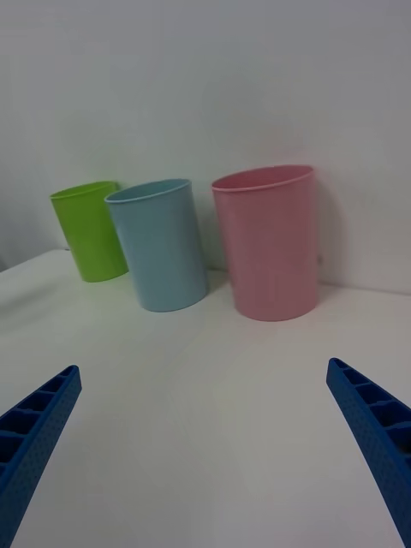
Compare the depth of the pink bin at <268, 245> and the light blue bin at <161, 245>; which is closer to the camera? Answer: Should be the pink bin.
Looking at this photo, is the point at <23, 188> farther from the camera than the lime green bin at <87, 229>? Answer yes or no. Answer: yes
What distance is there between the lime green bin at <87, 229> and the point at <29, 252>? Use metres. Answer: About 0.680 metres apart.
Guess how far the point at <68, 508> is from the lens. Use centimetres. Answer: The camera is 33.8 centimetres from the point at <68, 508>.
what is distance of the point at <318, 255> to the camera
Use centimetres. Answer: It's about 58.4 centimetres away.
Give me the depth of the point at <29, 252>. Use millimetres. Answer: That's 1293 millimetres.
